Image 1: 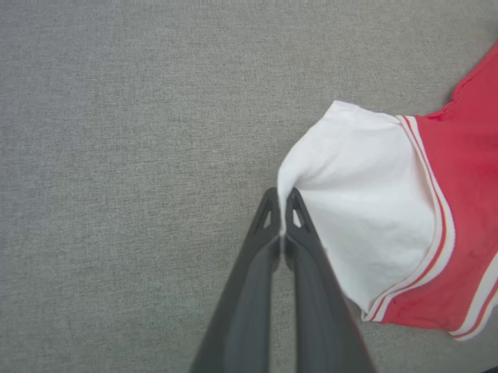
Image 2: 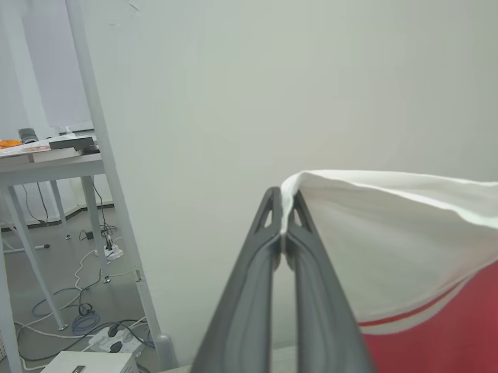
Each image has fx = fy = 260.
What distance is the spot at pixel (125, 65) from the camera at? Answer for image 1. 189 mm
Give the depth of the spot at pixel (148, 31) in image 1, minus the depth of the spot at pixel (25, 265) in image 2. -1698 mm
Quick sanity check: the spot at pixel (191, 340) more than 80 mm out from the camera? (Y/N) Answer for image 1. Y
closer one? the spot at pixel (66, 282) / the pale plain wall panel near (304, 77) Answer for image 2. The pale plain wall panel near (304, 77)
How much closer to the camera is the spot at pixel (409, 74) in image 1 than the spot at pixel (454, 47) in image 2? 292 mm
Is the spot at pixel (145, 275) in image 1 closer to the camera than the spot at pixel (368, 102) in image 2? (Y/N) Y
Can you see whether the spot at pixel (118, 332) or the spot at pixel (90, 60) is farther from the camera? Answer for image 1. The spot at pixel (90, 60)
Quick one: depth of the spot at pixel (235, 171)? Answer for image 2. 590 mm
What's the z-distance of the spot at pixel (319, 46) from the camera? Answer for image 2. 512 mm
